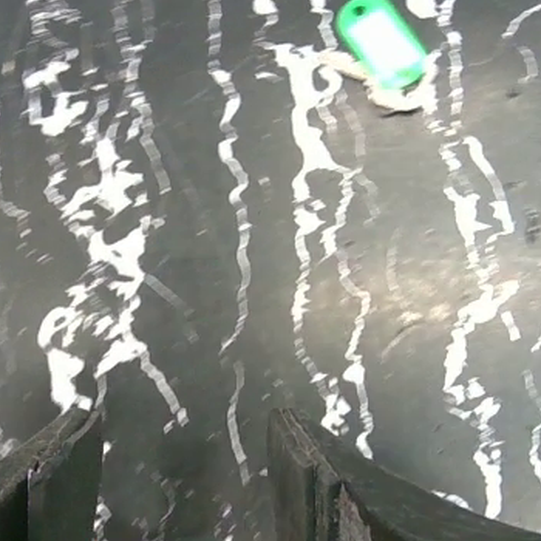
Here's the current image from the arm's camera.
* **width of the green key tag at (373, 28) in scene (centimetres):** 2.4
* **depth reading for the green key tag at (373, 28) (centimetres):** 26.3
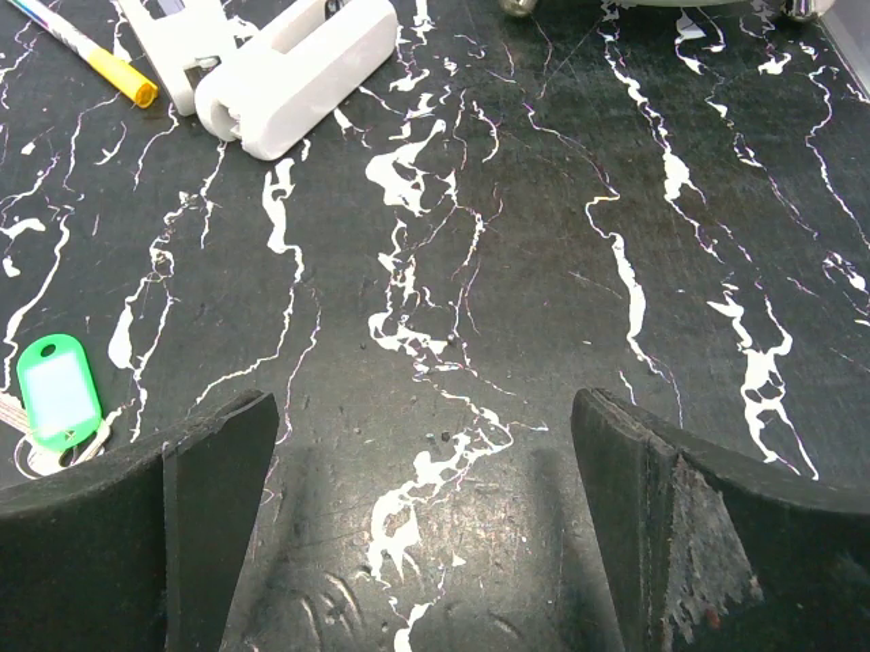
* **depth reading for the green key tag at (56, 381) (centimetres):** 19.0
